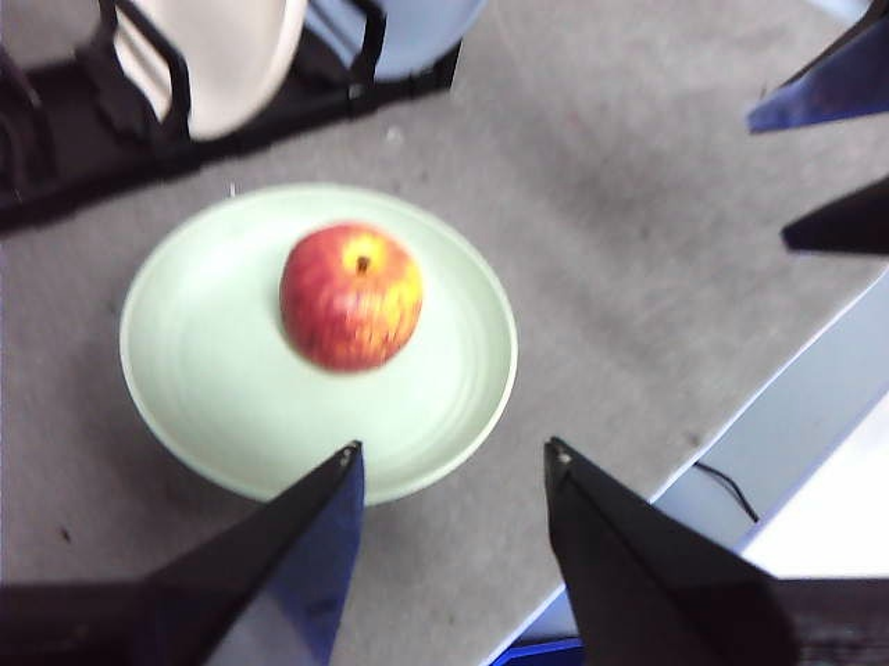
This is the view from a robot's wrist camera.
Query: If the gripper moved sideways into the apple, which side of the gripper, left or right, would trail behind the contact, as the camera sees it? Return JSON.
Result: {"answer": "right"}
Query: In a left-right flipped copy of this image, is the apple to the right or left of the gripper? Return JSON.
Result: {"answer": "right"}
